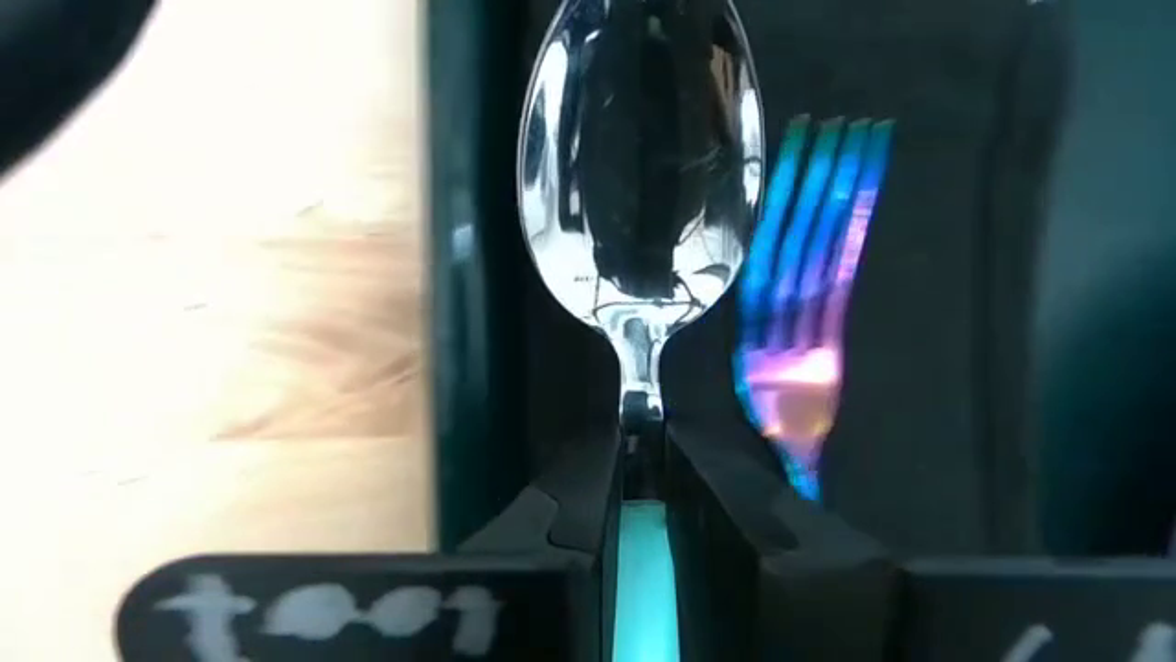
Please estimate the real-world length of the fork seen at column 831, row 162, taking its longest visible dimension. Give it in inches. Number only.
2.9
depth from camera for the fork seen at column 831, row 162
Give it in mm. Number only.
134
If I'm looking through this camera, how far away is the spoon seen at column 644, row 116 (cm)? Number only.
9.1
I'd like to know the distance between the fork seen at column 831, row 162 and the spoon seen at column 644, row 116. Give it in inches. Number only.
2.5
